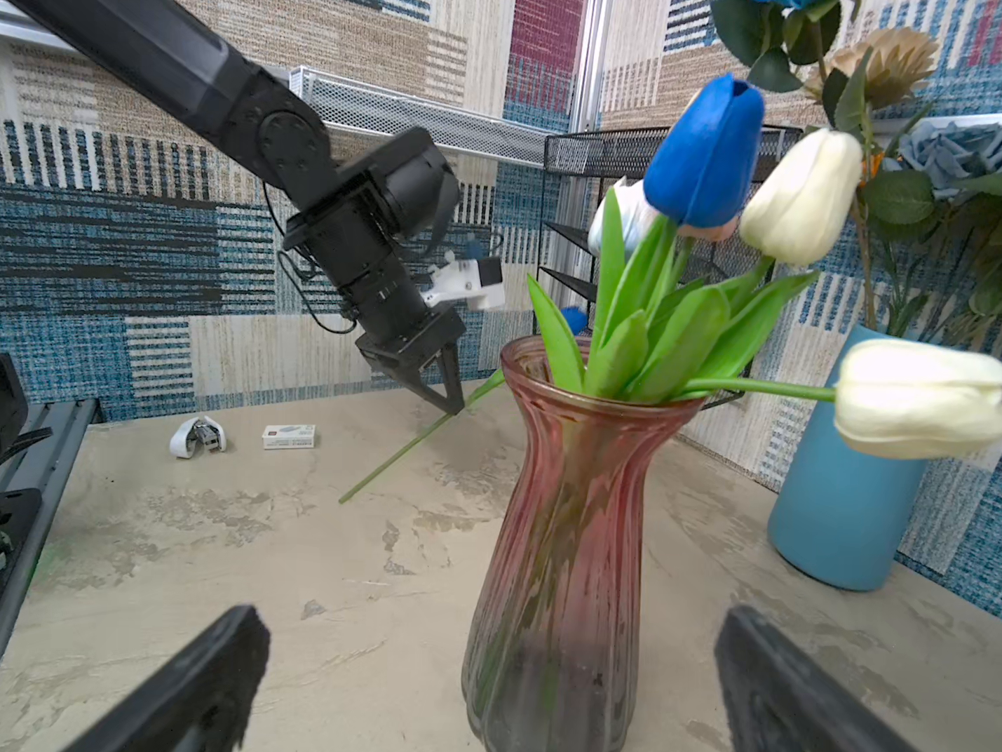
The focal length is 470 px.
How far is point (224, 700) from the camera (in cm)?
8.3
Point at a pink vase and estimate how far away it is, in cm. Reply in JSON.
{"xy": [552, 647], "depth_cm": 24.1}
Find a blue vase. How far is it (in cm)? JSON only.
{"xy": [847, 495], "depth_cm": 40.8}
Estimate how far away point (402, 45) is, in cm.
68.4
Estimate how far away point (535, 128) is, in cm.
79.9
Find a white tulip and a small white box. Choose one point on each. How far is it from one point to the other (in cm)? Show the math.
White tulip: at (796, 212), depth ≈ 17.2 cm
Small white box: at (282, 434), depth ≈ 56.8 cm
Difference across the image ≈ 38.3 cm
Depth difference = 56.8 - 17.2 = 39.6 cm
Distance = √(difference across the image² + depth difference²) = √(38.3² + 39.6²) = 55.1 cm
